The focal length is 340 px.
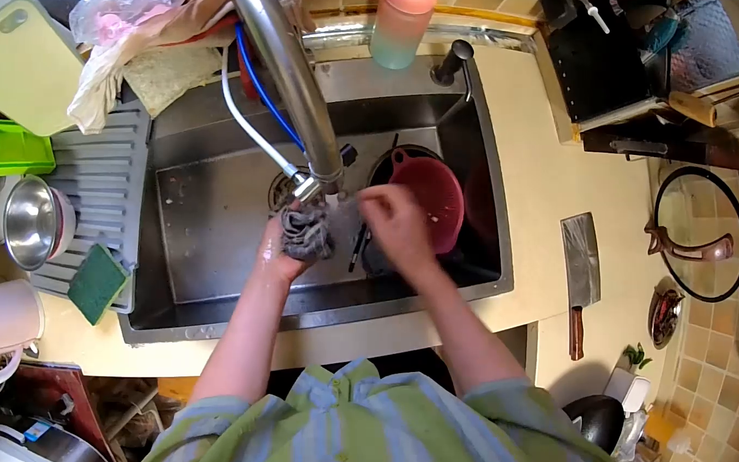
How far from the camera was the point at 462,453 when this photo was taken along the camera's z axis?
252mm

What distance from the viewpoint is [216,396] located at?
32.9cm

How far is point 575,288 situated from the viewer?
23.72 inches

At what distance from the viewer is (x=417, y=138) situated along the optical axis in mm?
757

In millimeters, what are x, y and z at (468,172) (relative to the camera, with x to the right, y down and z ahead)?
(214, -125, 696)

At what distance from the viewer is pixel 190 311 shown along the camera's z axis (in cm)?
68.5

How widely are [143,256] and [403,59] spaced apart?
654mm

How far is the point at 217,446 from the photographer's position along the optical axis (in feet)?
0.773

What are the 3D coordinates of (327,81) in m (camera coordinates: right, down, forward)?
(-0.066, -0.265, 0.551)

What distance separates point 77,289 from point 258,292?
372 millimetres

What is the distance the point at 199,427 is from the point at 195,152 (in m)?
0.647

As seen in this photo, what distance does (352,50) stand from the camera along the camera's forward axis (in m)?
0.534

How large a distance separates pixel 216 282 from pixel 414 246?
1.619 feet

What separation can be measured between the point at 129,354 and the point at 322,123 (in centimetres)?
59.5

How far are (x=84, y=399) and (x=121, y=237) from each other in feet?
1.245

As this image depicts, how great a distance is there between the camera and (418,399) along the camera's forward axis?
1.090ft

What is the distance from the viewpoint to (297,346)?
54.4cm

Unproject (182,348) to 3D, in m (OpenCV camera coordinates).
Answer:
(-0.326, 0.209, 0.502)
